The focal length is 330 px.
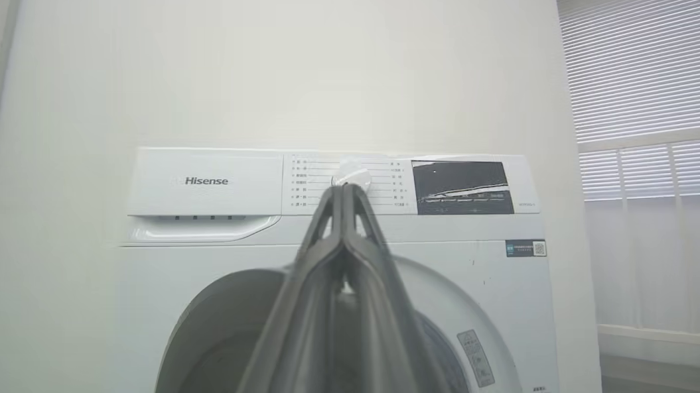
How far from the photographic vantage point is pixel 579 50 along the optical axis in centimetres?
169.9

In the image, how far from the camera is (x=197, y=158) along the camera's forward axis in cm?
45.3

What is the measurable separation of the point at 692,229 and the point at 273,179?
190.6 cm

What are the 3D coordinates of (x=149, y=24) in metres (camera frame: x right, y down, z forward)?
(-0.633, -0.541, 0.989)

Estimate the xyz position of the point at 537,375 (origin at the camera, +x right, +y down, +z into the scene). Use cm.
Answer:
(26.6, 25.4, 46.6)

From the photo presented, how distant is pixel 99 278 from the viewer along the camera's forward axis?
3.015 feet

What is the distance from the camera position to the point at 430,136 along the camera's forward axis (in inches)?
42.96

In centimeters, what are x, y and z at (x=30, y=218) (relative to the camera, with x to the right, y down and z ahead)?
(-89.3, 6.2, 90.7)

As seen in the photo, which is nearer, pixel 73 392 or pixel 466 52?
pixel 73 392

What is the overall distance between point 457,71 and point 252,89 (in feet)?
2.340

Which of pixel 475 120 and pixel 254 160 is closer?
pixel 254 160

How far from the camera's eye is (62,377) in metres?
0.896

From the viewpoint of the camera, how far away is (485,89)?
114.9 centimetres

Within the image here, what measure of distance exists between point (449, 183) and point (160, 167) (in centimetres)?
41.3

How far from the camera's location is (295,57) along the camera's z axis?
1040mm

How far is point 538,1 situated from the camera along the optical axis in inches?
48.40

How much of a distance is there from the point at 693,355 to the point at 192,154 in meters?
2.201

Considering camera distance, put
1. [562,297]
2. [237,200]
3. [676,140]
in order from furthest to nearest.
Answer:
[676,140] > [562,297] > [237,200]

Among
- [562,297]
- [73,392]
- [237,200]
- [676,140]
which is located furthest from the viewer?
[676,140]

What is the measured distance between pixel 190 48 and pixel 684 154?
7.060 ft

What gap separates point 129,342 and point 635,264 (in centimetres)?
205.1

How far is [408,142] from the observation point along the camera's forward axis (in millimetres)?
1075

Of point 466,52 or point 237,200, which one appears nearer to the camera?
point 237,200
